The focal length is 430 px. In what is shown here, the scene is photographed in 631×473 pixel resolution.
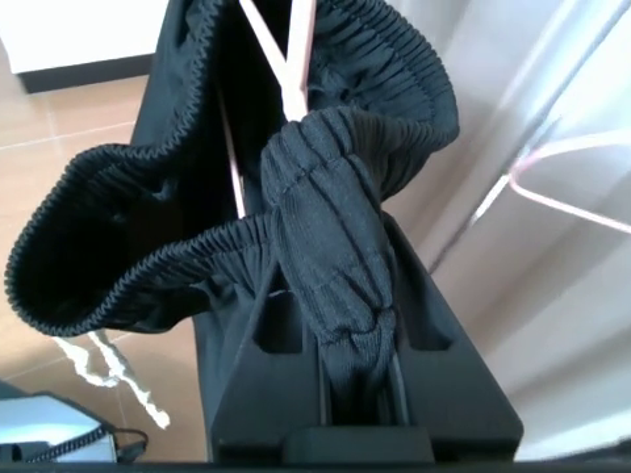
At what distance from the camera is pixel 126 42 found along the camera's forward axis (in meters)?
1.63

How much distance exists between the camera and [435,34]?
0.76 m

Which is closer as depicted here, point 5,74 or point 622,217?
point 622,217

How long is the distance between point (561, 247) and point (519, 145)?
191mm

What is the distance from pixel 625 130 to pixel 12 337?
1.36m

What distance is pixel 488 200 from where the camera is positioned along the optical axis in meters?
0.83

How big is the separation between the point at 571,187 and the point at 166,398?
3.313 ft

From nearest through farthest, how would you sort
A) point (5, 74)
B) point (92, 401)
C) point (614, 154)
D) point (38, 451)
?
point (614, 154) < point (38, 451) < point (92, 401) < point (5, 74)

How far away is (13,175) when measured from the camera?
1.33 metres

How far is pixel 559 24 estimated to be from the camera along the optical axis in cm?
57.6

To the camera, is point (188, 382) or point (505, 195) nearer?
point (505, 195)

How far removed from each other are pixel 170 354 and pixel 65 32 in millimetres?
1223

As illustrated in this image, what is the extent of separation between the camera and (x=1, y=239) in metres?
1.20

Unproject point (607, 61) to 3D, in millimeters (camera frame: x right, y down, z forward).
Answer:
(376, -226, 545)

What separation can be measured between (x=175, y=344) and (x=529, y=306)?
0.87m

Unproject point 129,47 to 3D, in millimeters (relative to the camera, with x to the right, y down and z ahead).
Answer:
(-738, -749, 1650)

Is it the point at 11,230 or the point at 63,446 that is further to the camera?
the point at 11,230

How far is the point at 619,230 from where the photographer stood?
630 millimetres

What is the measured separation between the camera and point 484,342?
101.5cm

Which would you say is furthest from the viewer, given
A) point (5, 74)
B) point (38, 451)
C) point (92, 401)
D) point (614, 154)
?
point (5, 74)

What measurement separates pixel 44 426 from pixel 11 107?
1.22 m

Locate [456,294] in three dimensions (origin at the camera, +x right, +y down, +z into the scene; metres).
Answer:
(0.344, 0.142, 1.036)

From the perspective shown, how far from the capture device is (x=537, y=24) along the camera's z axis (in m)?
0.60
